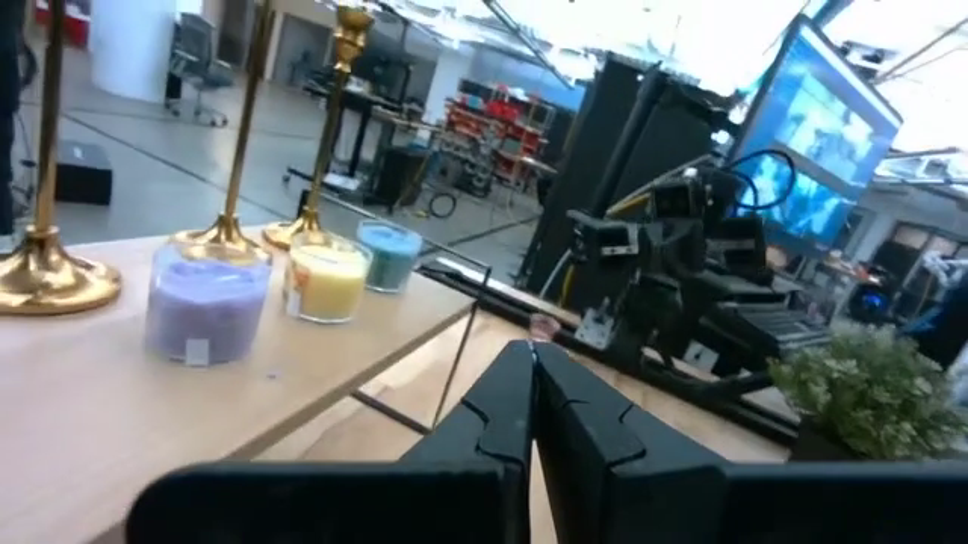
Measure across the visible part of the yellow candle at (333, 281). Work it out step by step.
Physical size ≈ 4.7 cm
Edges: (287, 272), (363, 287)
Size in the image = √((363 − 287)² + (287 − 272)²) = 77 px
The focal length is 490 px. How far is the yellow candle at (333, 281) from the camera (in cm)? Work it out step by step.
Depth = focal length × physical size ÷ size in the image = 490 × 4.7 ÷ 77 = 29.9 cm
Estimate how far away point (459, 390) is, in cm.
59.4
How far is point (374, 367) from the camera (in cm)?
29.6
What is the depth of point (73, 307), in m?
0.241
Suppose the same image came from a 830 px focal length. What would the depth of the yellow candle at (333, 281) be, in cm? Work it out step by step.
Depth = focal length × physical size ÷ size in the image = 830 × 4.7 ÷ 77 = 50.7 cm
